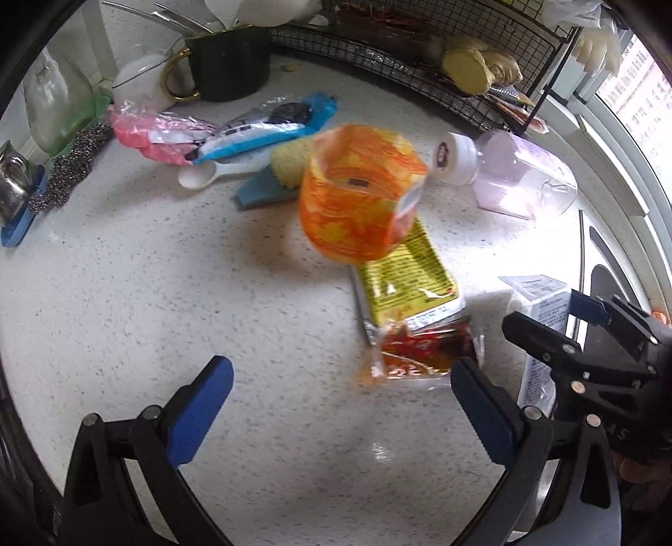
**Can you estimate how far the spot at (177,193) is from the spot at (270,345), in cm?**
13.6cm

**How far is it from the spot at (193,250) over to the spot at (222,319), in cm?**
5.2cm

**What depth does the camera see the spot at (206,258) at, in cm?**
14.5cm

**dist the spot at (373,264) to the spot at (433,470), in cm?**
13.5cm

